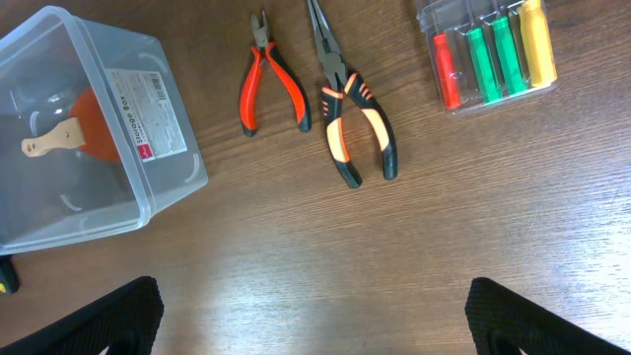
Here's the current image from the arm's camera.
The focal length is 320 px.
sensor-to-spot at pixel (24, 43) distance (centimetres):
26.2
deeper object, the spot at pixel (376, 179) vs the spot at pixel (522, 317):
spot at pixel (376, 179)
depth of the spot at pixel (424, 223) (centimetres):
28.1
